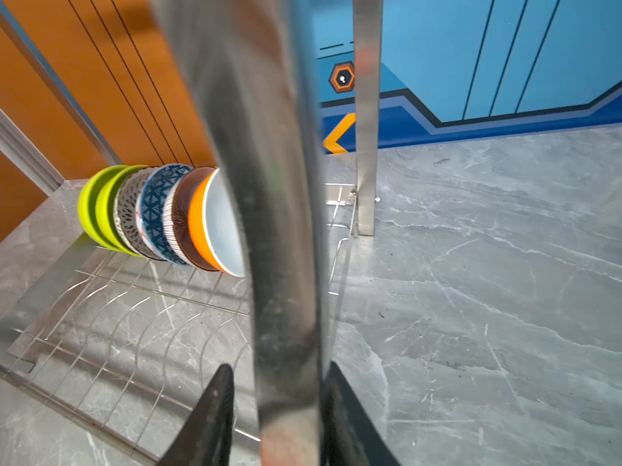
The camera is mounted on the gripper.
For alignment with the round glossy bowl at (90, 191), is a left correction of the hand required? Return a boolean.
True
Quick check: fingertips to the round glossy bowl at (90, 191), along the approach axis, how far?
Approx. 23.9 centimeters
